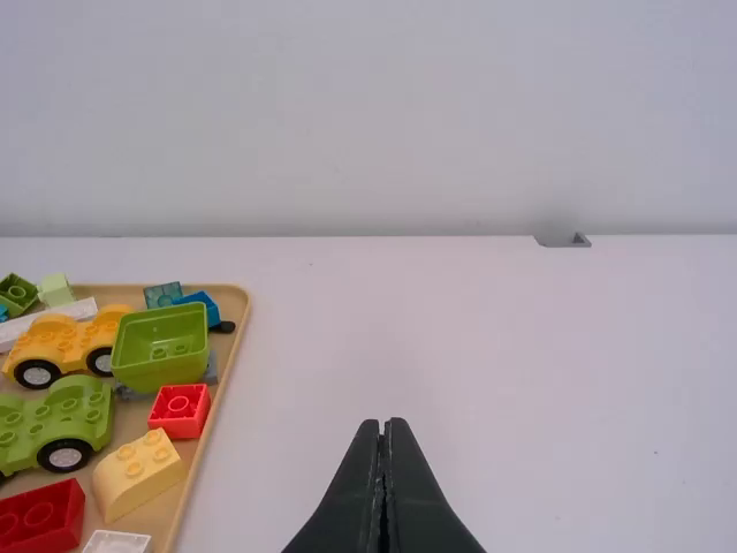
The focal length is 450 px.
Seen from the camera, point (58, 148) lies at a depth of 52cm.
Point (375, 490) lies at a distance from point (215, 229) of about 56cm.
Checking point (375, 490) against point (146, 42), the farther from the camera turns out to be point (146, 42).
